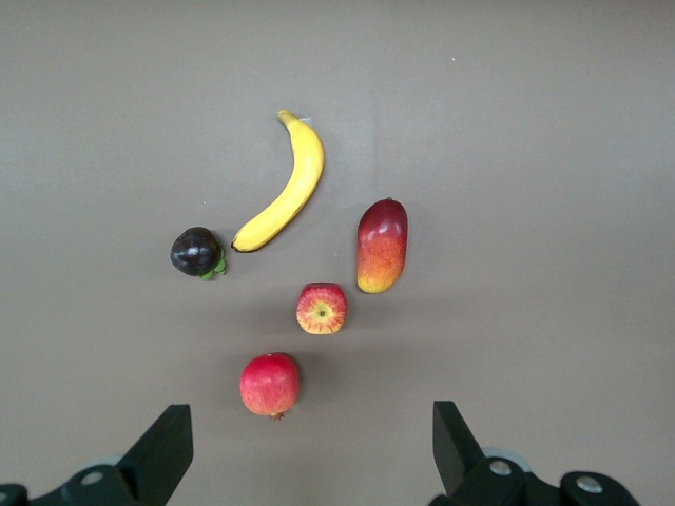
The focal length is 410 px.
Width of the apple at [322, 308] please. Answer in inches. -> Something like 2.4 in.
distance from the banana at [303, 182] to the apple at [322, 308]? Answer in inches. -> I'd say 6.2 in.
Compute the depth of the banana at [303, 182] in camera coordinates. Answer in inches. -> About 20.1 in.
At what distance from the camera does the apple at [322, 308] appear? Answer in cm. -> Close to 50.2 cm.
